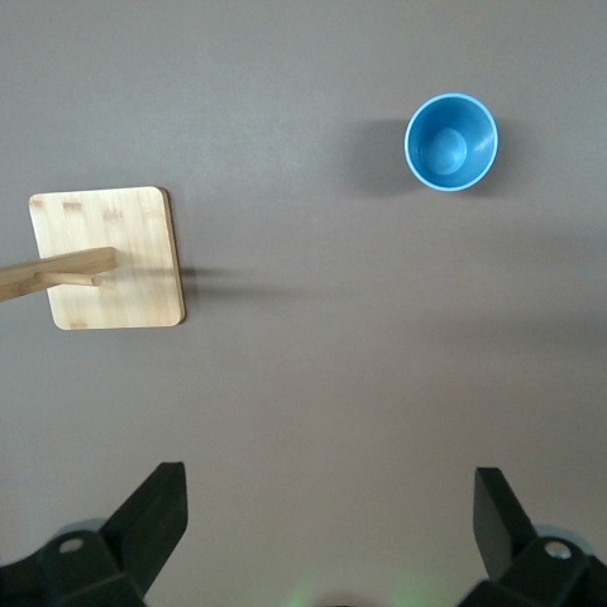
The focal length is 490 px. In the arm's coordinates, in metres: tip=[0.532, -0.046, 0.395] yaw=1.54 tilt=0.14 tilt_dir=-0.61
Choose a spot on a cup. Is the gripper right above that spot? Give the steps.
Cup: at (452, 133)
Going straight down, the gripper lands at: (380, 290)
Gap right in the image ~ 0.076 m
Gap up in the image ~ 0.165 m
Image right, in the arm's axes = (cos(yaw), sin(yaw)) = (cos(1.54), sin(1.54)) = (0.031, 1.000)
Image up, in the arm's axes = (-sin(yaw), cos(yaw)) = (-1.000, 0.031)
Move = gap right * image right + gap up * image up = 0.076 * (0.031, 1.000) + 0.165 * (-1.000, 0.031) = (-0.163, 0.081) m
Goal = tip + move = (0.532, -0.046) + (-0.163, 0.081) = (0.369, 0.035) m
Length of the move = sqrt((-0.163)**2 + 0.081**2) = 0.182 m
Lined up (within 0.02 m)? 0.182 >= 0.02, so no
